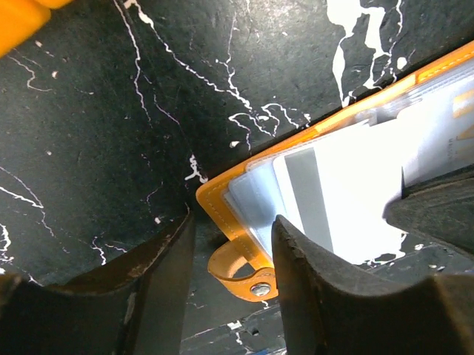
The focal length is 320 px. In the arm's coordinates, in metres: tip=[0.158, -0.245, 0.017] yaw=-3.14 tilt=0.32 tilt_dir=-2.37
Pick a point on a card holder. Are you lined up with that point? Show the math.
Card holder: pixel (242, 251)
Going straight down, the gripper lands at: (230, 218)
Gap right in the image ≈ 0.006 m
Gap up in the image ≈ -0.024 m
Image right, in the arm's axes = (cos(yaw), sin(yaw)) = (cos(-3.14), sin(-3.14)) = (-1.000, -0.002)
Image up, in the arm's axes = (-sin(yaw), cos(yaw)) = (0.002, -1.000)
Move = gap right * image right + gap up * image up = 0.006 * (-1.000, -0.002) + (-0.024) * (0.002, -1.000) = (-0.006, 0.024) m
New position = tip + move = (0.158, -0.245) + (-0.006, 0.024) = (0.152, -0.221) m
Length of the move = sqrt((-0.006)^2 + 0.024^2) = 0.025 m
Lined up (within 0.02 m)? 0.025 >= 0.02, so no
